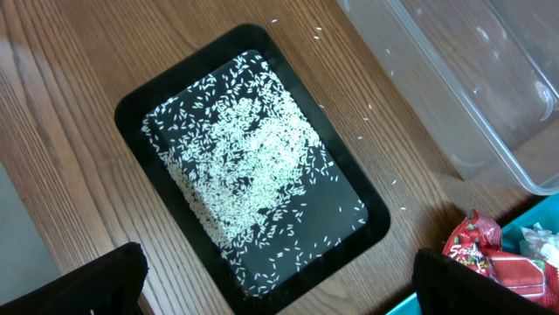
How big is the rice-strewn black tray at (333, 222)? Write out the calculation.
Physical span ~ 27.8 cm
Opposite edges: (179, 63), (323, 279)
Apparent span = sqrt((323 - 179)**2 + (279 - 63)**2) = 260 px
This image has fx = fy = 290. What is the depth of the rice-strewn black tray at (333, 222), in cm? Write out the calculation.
Depth = focal length * physical span / apparent span = 290 * 27.8 / 260 = 31.0 cm
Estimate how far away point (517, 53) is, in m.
0.350
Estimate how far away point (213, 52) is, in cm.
31.3
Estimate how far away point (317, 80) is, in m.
0.342
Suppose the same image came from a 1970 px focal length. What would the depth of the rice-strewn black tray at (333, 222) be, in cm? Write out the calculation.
Depth = focal length * physical span / apparent span = 1970 * 27.8 / 260 = 210.6 cm
